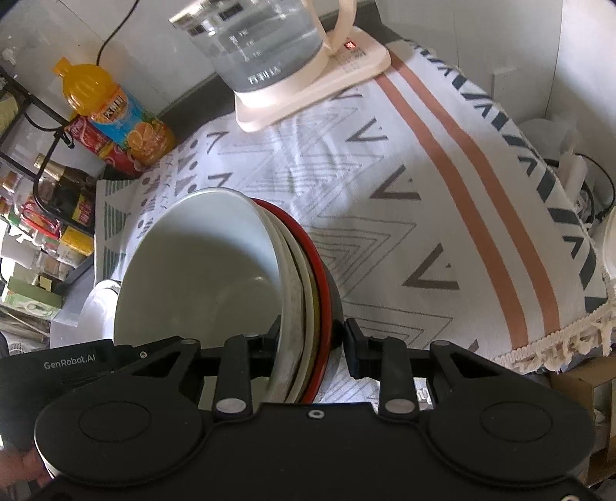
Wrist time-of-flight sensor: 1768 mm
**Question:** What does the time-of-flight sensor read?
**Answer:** 1768 mm

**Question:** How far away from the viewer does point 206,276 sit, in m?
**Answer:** 0.191

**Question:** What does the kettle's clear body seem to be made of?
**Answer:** Glass or clear plastic

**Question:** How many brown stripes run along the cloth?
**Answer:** Two

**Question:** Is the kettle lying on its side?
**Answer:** No, the kettle is standing upright on its base.

